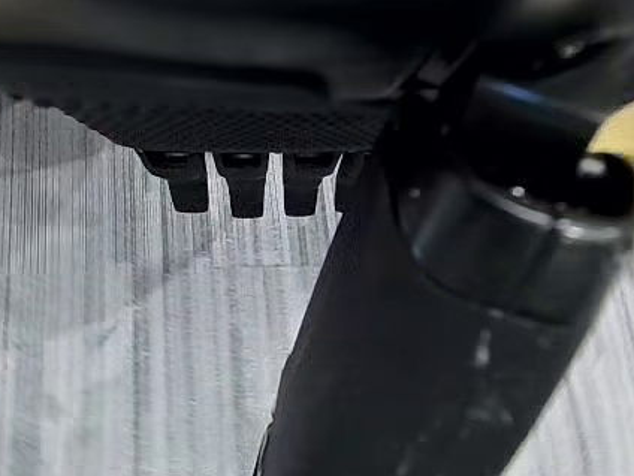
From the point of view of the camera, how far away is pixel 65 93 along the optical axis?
0.058 meters

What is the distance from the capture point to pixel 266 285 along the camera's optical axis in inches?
25.50

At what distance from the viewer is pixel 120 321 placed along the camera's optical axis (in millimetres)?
585

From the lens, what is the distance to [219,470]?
0.555 metres

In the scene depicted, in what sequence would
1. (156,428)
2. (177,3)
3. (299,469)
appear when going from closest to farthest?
(177,3), (299,469), (156,428)

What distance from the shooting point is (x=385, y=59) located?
52 mm

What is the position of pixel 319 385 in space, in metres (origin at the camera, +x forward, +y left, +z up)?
(0.061, 0.000, -0.020)

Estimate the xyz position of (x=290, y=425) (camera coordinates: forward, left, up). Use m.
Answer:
(0.067, 0.004, -0.029)

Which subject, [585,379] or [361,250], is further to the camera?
[585,379]

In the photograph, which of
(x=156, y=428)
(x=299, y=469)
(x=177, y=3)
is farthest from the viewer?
(x=156, y=428)

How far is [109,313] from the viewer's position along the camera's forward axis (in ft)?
1.920

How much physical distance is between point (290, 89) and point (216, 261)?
60.5 cm

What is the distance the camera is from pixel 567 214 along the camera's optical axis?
0.044 meters

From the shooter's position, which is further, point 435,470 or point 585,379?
point 585,379

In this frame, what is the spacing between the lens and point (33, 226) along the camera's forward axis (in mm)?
599

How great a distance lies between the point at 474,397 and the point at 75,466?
622 millimetres

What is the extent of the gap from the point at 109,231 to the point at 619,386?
31.58 inches

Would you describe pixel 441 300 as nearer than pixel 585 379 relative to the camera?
Yes

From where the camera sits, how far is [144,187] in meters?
0.651

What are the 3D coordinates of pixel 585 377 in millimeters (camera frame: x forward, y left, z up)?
(710, -410, -216)

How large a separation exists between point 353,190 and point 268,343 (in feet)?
1.915

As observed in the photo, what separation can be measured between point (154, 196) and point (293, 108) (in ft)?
2.080

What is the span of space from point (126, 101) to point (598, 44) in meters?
0.055
